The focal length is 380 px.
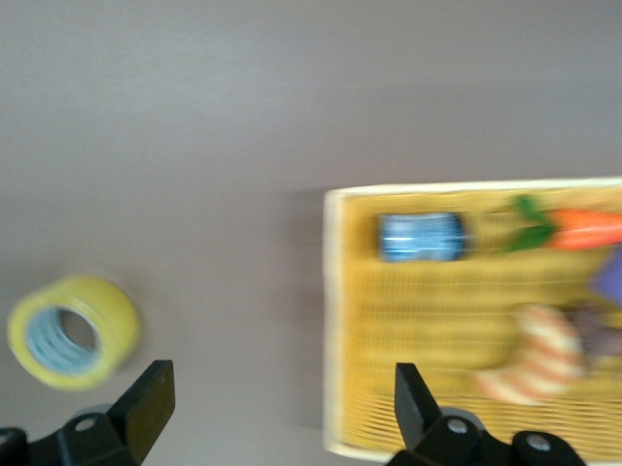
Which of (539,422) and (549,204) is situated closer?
(549,204)

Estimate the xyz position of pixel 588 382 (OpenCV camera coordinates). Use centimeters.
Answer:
(30.9, 16.6, 41.9)

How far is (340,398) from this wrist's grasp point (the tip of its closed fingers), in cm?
24.3

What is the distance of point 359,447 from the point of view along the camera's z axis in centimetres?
38.6

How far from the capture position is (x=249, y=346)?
1.426 ft

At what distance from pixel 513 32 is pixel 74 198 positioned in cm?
47.8

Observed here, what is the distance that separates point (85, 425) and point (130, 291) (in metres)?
0.357

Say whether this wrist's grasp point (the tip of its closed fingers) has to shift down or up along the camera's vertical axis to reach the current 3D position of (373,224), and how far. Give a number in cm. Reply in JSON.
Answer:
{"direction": "up", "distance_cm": 6.9}

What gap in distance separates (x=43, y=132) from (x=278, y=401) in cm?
39.6

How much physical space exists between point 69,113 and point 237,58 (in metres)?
0.186

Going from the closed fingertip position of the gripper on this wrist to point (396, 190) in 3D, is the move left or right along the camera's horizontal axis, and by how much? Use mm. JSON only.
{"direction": "right", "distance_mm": 82}

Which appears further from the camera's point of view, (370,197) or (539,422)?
(539,422)

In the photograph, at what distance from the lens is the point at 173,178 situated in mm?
396

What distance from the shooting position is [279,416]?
45.3 cm

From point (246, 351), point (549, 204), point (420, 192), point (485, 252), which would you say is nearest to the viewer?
point (420, 192)

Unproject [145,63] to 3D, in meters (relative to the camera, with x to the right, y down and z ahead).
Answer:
(-0.168, -0.171, 0.373)

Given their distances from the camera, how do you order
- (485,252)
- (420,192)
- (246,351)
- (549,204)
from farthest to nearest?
(246,351)
(485,252)
(549,204)
(420,192)

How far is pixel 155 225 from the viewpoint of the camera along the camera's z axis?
40.9 centimetres

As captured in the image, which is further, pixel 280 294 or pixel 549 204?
pixel 280 294

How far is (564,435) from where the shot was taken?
15.62 inches

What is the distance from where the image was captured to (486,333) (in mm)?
415

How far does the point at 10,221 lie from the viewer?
416 mm

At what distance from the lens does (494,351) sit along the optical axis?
0.419 meters

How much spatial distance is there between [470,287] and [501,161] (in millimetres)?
136

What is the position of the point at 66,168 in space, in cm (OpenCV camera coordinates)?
(-26.4, -7.1, 39.9)

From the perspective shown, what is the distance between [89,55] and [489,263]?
46.3 cm

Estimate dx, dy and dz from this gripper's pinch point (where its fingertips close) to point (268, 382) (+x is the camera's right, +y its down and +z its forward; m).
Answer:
(-0.042, 0.115, 0.280)
